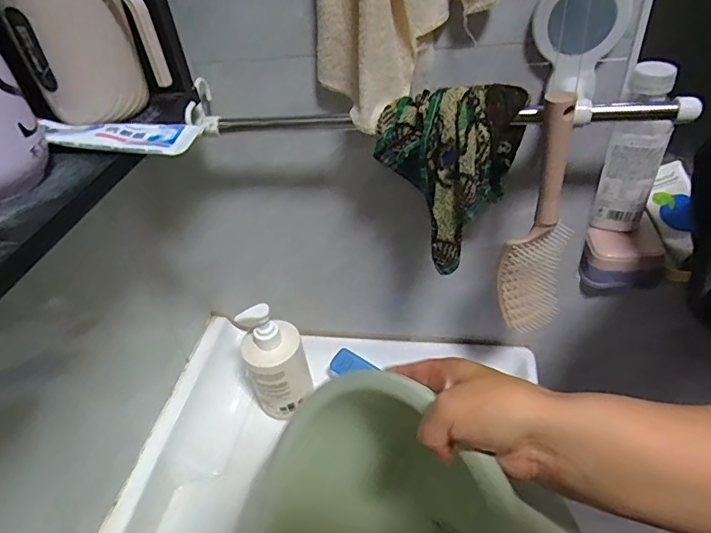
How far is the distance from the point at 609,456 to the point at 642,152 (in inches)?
14.39

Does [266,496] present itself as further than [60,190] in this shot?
Yes

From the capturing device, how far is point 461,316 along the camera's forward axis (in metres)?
0.678

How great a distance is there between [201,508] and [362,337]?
309 millimetres

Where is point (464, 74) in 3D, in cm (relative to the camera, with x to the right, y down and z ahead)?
(10.4, -18.3, 47.5)

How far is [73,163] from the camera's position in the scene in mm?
360

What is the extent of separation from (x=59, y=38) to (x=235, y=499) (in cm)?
55.5

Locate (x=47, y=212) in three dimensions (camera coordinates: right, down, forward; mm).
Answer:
(-193, -34, 310)

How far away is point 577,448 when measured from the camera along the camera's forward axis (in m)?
0.288

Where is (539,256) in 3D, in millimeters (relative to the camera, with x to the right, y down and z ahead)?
(185, -10, 497)

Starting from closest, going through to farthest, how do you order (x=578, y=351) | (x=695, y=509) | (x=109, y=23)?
(x=695, y=509) < (x=109, y=23) < (x=578, y=351)

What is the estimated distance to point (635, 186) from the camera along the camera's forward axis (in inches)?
21.61

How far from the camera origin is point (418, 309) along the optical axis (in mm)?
687

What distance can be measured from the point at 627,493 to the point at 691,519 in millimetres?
37

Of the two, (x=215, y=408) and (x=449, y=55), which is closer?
(x=449, y=55)

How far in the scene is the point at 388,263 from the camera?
65.2cm

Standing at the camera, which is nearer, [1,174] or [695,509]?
[695,509]

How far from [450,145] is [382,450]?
1.063ft

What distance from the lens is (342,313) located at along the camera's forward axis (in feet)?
2.402

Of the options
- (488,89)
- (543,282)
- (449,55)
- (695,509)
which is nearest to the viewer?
(695,509)

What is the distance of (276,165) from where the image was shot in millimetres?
573

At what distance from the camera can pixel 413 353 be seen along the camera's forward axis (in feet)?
2.349

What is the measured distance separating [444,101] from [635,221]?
1.016ft
